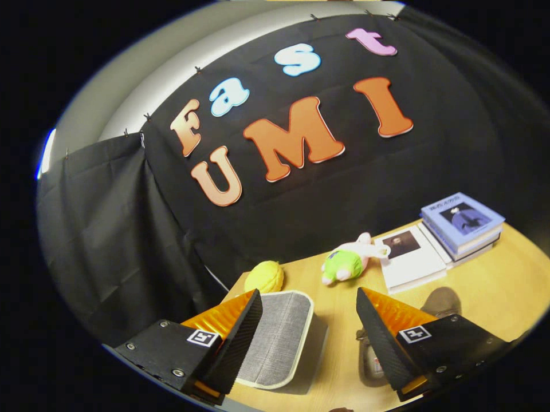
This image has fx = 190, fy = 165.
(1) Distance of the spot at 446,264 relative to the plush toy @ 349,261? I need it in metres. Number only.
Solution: 0.264
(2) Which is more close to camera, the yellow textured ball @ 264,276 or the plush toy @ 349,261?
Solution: plush toy
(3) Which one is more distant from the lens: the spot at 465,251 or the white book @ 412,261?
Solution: white book @ 412,261
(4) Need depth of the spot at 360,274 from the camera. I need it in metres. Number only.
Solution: 0.493
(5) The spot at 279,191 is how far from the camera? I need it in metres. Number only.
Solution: 0.831
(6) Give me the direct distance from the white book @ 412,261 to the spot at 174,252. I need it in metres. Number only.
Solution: 1.211
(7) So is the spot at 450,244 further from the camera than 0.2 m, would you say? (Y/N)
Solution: Y
